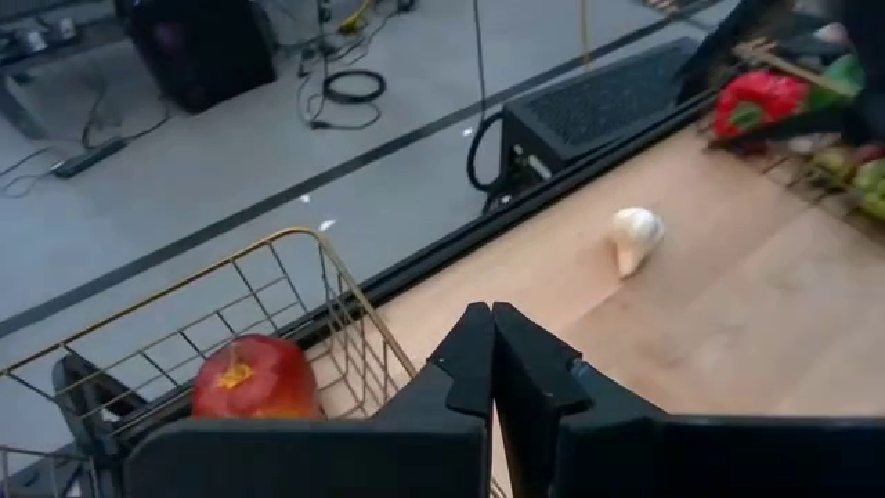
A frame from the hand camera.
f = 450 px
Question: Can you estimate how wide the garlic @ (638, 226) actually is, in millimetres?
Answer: I'd put it at 42 mm.

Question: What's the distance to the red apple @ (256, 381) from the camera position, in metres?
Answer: 0.278 m.

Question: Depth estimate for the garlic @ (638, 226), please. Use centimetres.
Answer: Approximately 41.7 cm.

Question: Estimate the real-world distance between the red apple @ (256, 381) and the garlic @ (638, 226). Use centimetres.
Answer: ~34.4 cm

